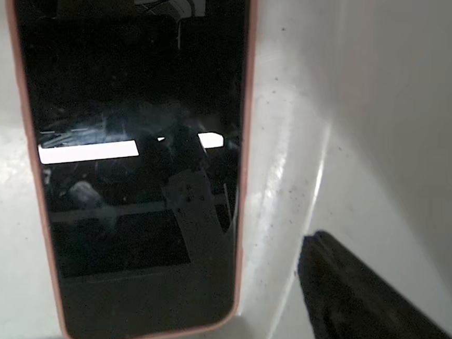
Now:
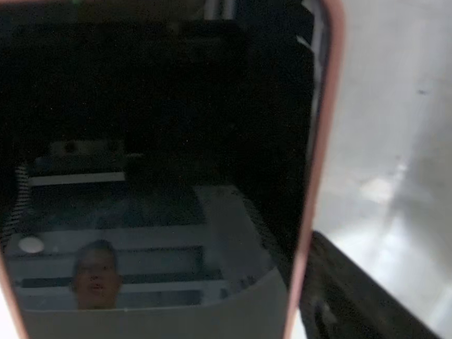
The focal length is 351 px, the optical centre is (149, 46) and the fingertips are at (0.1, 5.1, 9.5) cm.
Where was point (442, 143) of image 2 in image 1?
[299, 65]
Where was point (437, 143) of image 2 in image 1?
[296, 66]
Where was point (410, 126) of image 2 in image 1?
[279, 54]
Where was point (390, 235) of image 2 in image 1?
[280, 142]
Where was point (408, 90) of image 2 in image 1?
[275, 28]
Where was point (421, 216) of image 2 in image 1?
[296, 122]
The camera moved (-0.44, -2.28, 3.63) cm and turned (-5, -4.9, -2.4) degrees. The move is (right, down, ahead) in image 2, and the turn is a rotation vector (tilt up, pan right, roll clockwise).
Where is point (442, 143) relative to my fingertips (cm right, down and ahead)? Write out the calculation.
Match in image 1: (299, 65)
Lens distortion: small
With the camera's turn undone = (299, 65) rotated by (5, 4.9, 2.4) degrees = (335, 42)
Parallax in x = 335 − 442 = -107 px
Pixels from centre = 335 − 149 = 186 px
Depth = (focal length × move right − pixels from centre × move ahead) ÷ parallax = (351 × (-0.44) − 186 × 3.63) ÷ (-107) = (-154.44 − 675.18) ÷ (-107) = -829.62 ÷ (-107) = 7.8 cm
Right of the camera = (x − centre x) × depth ÷ focal length = (442 − 149) × 7.8 ÷ 351 = 6.5 cm
Down from the camera = (y − centre y) × depth ÷ focal length = (143 − 46) × 7.8 ÷ 351 = 2.2 cm
From the fingertips = (right, down, depth) − fingertips = (6.5, 2.2, 7.8) − (0.1, 5.1, 9.5) = (6.4, -2.9, -1.7) cm
Between the fingers? no
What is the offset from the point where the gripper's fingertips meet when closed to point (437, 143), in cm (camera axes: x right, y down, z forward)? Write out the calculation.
Match in image 1: (296, 66)
Lens distortion: small
With the camera's turn undone = (296, 66) rotated by (5, 4.9, 2.4) degrees = (332, 43)
Parallax in x = 332 − 437 = -105 px
Pixels from centre = 332 − 149 = 183 px
Depth = (focal length × move right − pixels from centre × move ahead) ÷ parallax = (351 × (-0.44) − 183 × 3.63) ÷ (-105) = (-154.44 − 664.29) ÷ (-105) = -818.73 ÷ (-105) = 7.8 cm
Right of the camera ≈ 6.4 cm
Down from the camera ≈ 2.0 cm
From the fingertips = (right, down, depth) − fingertips = (6.4, 2.0, 7.8) − (0.1, 5.1, 9.5) = (6.3, -3.1, -1.7) cm
Between the fingers? no
